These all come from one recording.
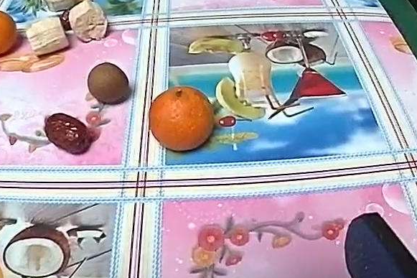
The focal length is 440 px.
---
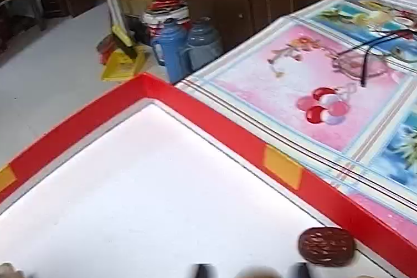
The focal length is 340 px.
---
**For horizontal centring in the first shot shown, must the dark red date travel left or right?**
Right

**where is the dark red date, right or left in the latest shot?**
Right

